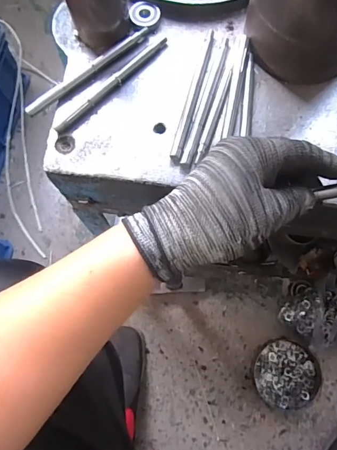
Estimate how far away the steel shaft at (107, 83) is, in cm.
43.9
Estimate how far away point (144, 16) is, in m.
0.452
